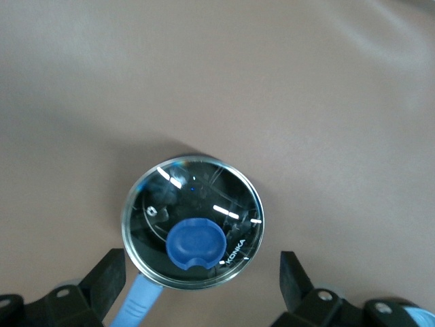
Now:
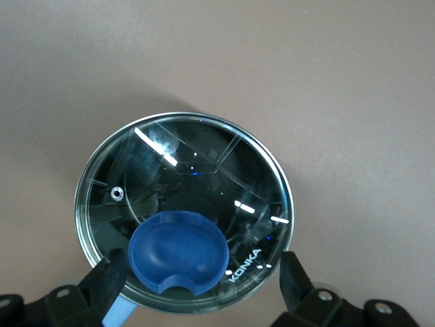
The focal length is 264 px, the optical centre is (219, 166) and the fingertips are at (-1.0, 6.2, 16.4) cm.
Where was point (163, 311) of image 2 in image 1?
[183, 289]
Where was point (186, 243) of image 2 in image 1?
[200, 238]
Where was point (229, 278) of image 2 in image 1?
[227, 258]
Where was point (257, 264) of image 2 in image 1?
[244, 250]
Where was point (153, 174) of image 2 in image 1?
[174, 197]
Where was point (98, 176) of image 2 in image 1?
[136, 201]
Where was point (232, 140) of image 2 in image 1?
[220, 169]
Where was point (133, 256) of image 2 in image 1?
[168, 248]
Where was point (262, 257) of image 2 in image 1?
[246, 245]
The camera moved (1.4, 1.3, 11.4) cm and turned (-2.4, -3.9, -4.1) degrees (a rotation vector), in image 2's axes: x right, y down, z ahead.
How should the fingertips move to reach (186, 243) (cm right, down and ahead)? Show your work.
Same point in image 1: (200, 238)
Lens distortion: small
Corrected for the turn = (200, 238) rotated by (2.4, 3.9, 4.1) degrees = (213, 225)
Parallax in x = 213 − 186 = 27 px
Pixels from centre = 213 − 219 = -6 px
Depth = (focal length × move right − pixels from centre × move ahead) ÷ parallax = (264 × 1.4 − (-6) × 11.4) ÷ 27 = (369.6 − (-68.4)) ÷ 27 = 438 ÷ 27 = 16.2 cm
Right of the camera = (x − centre x) × depth ÷ focal length = (186 − 219) × 16.2 ÷ 264 = -2.0 cm
Down from the camera = (y − centre y) × depth ÷ focal length = (243 − 166) × 16.2 ÷ 264 = 4.7 cm
From the fingertips = (right, down, depth) − fingertips = (-2.0, 4.7, 16.2) − (-1.0, 6.2, 16.4) = (-1.0, -1.5, -0.2) cm
Between the fingers? maybe
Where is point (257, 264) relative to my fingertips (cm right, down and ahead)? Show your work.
Same point in image 1: (244, 250)
Lens distortion: small
Corrected for the turn = (244, 250) rotated by (2.4, 3.9, 4.1) degrees = (256, 241)
Parallax in y = 241 − 264 = -23 px
Pixels from centre = 241 − 166 = 75 px
Depth = (focal length × move down − pixels from centre × move ahead) ÷ parallax = (264 × 1.3 − 75 × 11.4) ÷ (-23) = (343.2 − 855) ÷ (-23) = -511.8 ÷ (-23) = 22.3 cm
Right of the camera = (x − centre x) × depth ÷ focal length = (257 − 219) × 22.3 ÷ 264 = 3.2 cm
Down from the camera = (y − centre y) × depth ÷ focal length = (264 − 166) × 22.3 ÷ 264 = 8.3 cm
From the fingertips = (right, down, depth) − fingertips = (3.2, 8.3, 22.3) − (-1.0, 6.2, 16.4) = (4.2, 2.1, 5.9) cm
Between the fingers? no
